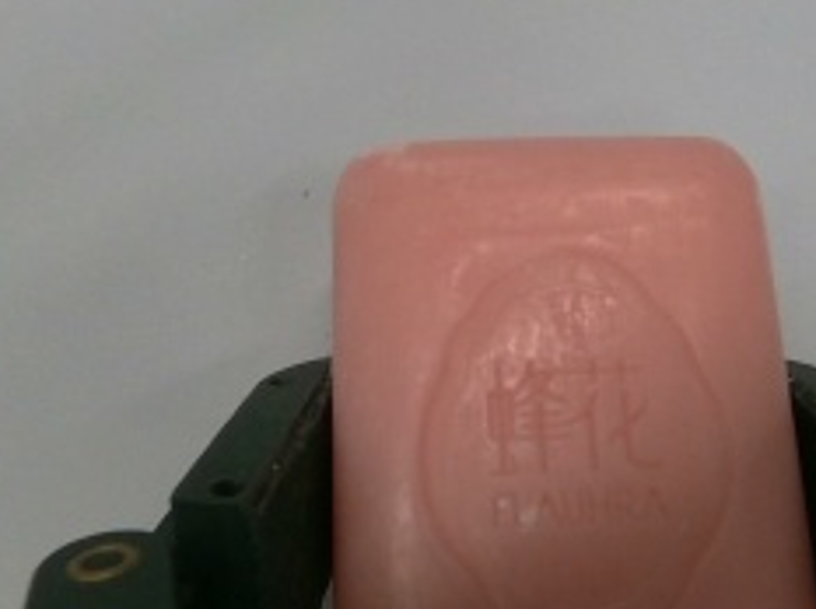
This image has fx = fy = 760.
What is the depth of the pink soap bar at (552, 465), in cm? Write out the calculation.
Physical size ≈ 4.8 cm
Edge pixels: (337, 465), (796, 465)
Apparent size = 796 − 337 = 459 px
Depth = focal length × physical size ÷ apparent size = 760 × 4.8 ÷ 459 = 7.9 cm
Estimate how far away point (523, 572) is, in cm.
7.4
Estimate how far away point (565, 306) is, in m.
0.078
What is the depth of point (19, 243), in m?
0.115
